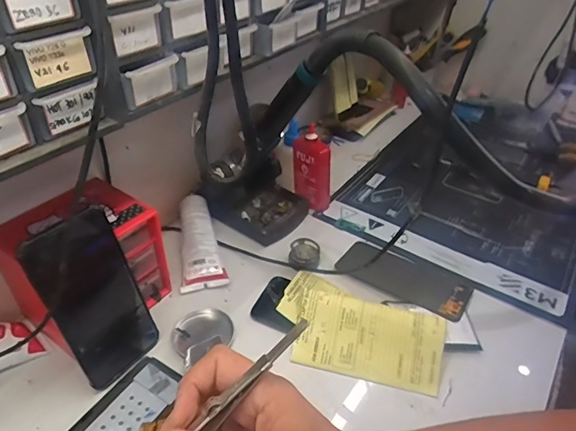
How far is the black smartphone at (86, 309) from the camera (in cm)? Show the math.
Opposite edges: (53, 225), (129, 367)
Actual span across the line of sight: about 14.6 cm
Span in the image = sqrt((129 - 53)^2 + (367 - 225)^2) = 161 px
Focal length: about 440 px
Distance = focal length * actual span / span in the image = 440 * 14.6 / 161 = 39.9 cm
